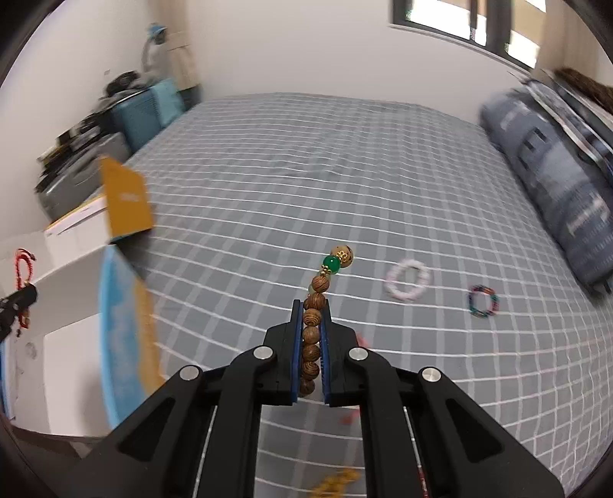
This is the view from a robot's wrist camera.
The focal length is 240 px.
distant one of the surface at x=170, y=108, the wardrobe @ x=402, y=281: wardrobe not found
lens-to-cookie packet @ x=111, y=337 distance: not visible
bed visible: yes
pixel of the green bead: x=331, y=264
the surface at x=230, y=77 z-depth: 89.6 cm
